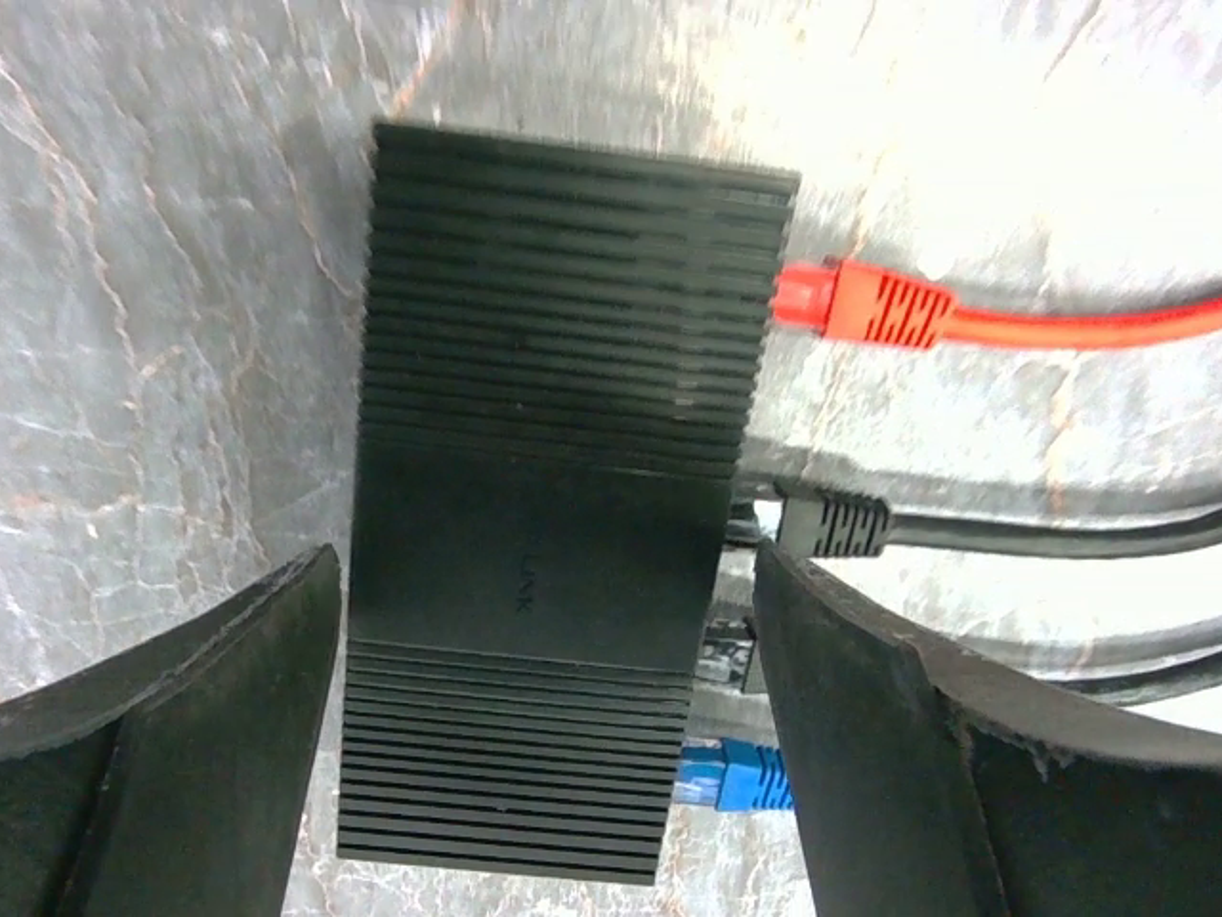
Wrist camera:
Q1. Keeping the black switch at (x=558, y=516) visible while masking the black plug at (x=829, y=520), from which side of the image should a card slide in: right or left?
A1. right

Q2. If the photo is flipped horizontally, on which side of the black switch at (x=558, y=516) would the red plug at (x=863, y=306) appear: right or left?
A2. left

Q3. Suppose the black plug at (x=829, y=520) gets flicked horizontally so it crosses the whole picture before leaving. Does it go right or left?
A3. left

